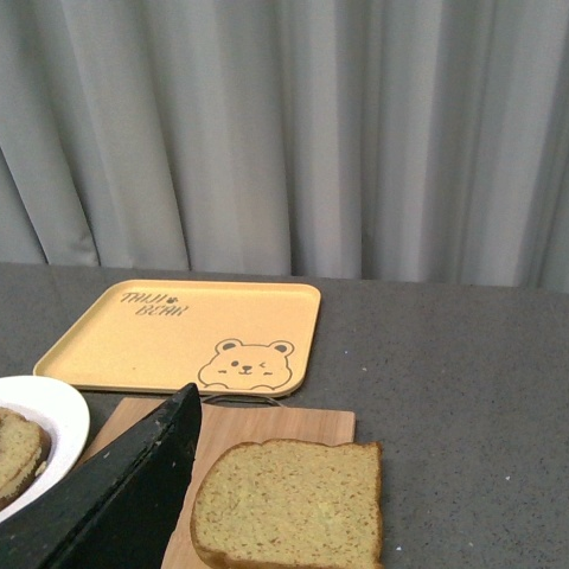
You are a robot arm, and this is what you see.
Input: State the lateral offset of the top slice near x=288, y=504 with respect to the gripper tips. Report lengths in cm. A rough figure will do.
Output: Left: 5 centimetres.
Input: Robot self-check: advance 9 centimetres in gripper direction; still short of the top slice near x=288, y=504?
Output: Yep.
